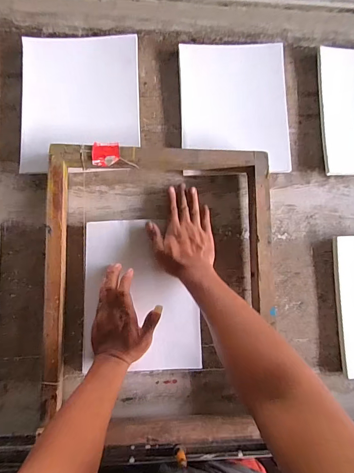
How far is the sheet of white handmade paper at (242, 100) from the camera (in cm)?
64.4
